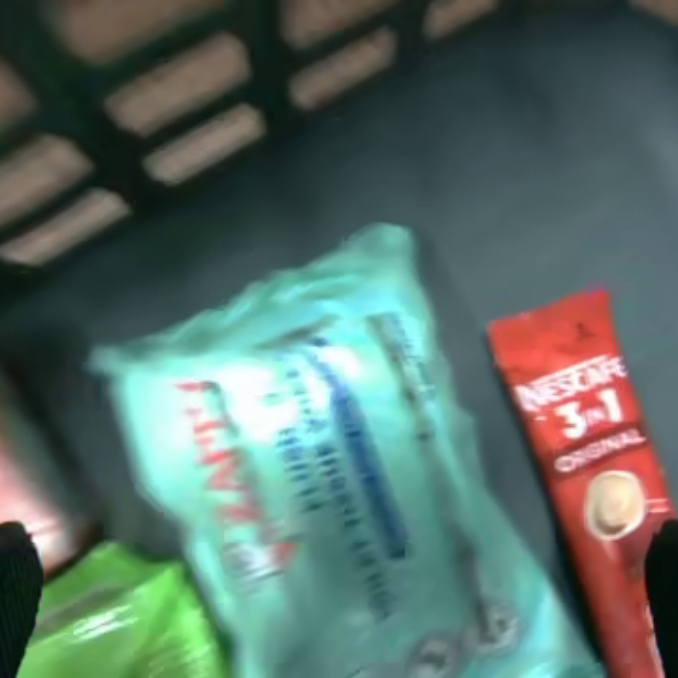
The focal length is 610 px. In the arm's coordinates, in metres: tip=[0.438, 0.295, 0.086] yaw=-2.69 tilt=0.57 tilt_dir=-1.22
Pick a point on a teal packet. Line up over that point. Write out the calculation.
Teal packet: pixel (296, 422)
Where the gripper would land: (331, 518)
Gap right in the image ≈ -0.007 m
Gap up in the image ≈ 0.019 m
Image right, in the arm's axes = (cos(yaw), sin(yaw)) = (cos(-2.69), sin(-2.69)) = (-0.900, -0.436)
Image up, in the arm's axes = (-sin(yaw), cos(yaw)) = (0.436, -0.900)
Move = gap right · image right + gap up · image up = -0.007 · (-0.900, -0.436) + 0.019 · (0.436, -0.900) = (0.015, -0.014) m
New position = tip + move = (0.438, 0.295) + (0.015, -0.014) = (0.453, 0.281) m
Length of the move = √(0.015² + (-0.014)²) = 0.021 m
Lined up before the move (within 0.02 m)? 0.021 ≥ 0.02, so no
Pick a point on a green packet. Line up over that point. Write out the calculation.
Green packet: pixel (121, 622)
Where the gripper would land: (331, 518)
Gap right in the image ≈ -0.046 m
Gap up in the image ≈ -0.026 m
Image right, in the arm's axes = (cos(yaw), sin(yaw)) = (cos(-2.69), sin(-2.69)) = (-0.900, -0.436)
Image up, in the arm's axes = (-sin(yaw), cos(yaw)) = (0.436, -0.900)
Move = gap right · image right + gap up · image up = -0.046 · (-0.900, -0.436) + (-0.026) · (0.436, -0.900) = (0.030, 0.043) m
New position = tip + move = (0.438, 0.295) + (0.030, 0.043) = (0.468, 0.338) m
Length of the move = √(0.030² + 0.043²) = 0.052 m
Lined up before the move (within 0.02 m)? 0.052 ≥ 0.02, so no
